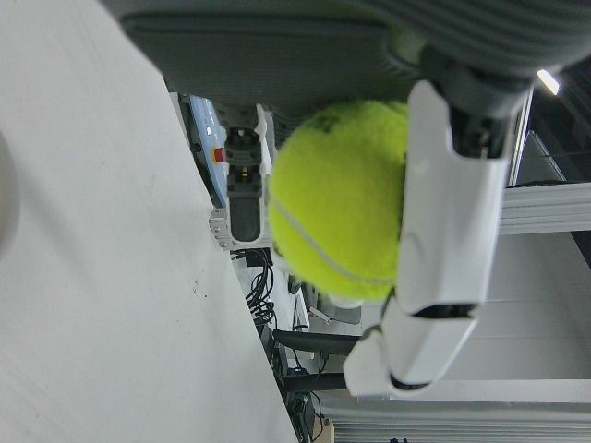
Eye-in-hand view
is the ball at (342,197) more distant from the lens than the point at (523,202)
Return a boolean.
false
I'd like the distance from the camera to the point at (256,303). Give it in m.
1.038
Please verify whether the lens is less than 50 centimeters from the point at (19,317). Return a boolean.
true
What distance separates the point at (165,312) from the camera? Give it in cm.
52.3
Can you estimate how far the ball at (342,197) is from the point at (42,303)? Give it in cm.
31.8
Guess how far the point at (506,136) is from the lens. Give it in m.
0.074
